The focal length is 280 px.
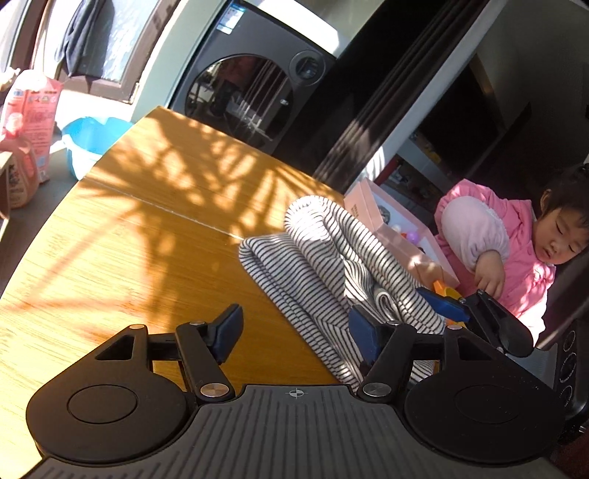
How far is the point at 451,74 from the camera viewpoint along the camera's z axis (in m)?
1.078

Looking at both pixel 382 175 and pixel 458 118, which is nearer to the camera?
pixel 382 175

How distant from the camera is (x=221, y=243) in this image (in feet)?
0.827

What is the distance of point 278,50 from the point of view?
3.298ft

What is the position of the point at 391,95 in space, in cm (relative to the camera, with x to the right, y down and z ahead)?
(53.2, -82.2, 130.3)

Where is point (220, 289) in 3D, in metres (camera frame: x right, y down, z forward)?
(-0.059, 0.037, 0.212)

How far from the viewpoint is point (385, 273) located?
0.680 ft

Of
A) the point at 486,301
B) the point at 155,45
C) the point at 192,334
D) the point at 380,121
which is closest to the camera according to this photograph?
the point at 192,334

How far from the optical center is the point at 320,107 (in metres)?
1.338

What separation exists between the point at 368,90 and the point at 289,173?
1231 millimetres

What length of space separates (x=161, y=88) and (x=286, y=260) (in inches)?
46.13

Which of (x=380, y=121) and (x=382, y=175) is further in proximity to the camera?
(x=382, y=175)

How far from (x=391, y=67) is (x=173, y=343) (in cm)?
170.5

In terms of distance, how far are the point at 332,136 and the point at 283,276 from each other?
1466 mm

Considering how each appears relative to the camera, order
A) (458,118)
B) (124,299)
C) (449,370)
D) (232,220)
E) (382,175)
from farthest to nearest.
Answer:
1. (458,118)
2. (382,175)
3. (232,220)
4. (124,299)
5. (449,370)

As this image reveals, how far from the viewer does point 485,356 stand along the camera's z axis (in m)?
0.070

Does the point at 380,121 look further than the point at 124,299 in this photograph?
Yes

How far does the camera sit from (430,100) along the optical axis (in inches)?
46.36

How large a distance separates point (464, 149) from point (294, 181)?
11.228ft

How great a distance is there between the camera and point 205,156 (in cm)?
35.6

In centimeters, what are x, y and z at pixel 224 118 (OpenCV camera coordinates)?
(-33.8, -59.2, 118.1)

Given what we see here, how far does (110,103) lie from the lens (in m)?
0.909

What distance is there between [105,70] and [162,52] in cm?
28.9
